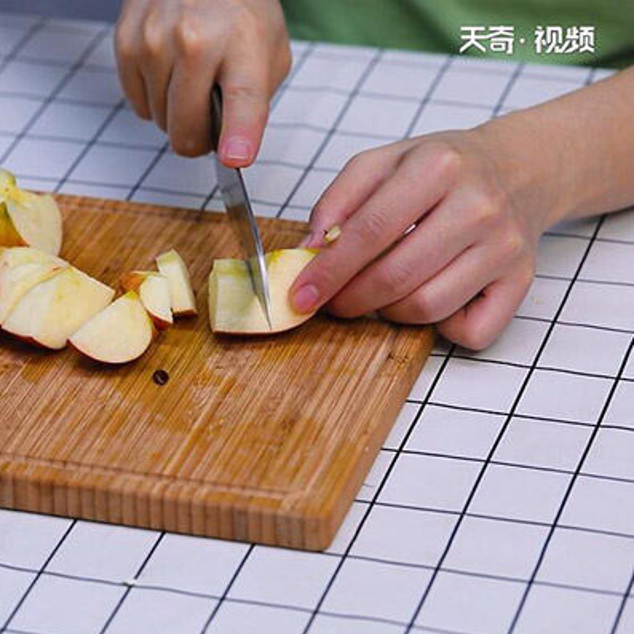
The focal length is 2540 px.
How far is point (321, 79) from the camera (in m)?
1.43
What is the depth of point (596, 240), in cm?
124.6
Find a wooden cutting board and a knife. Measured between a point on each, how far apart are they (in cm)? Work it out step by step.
Wooden cutting board: at (93, 414), depth ~ 109.9 cm
Knife: at (240, 213), depth ~ 118.2 cm
Difference in the image plane ~ 11.4 cm
Depth difference = 118.2 - 109.9 = 8.3 cm
Distance = sqrt(difference in the image plane**2 + depth difference**2) = sqrt(11.4**2 + 8.3**2) = 14.1 cm
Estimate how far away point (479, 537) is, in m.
1.04
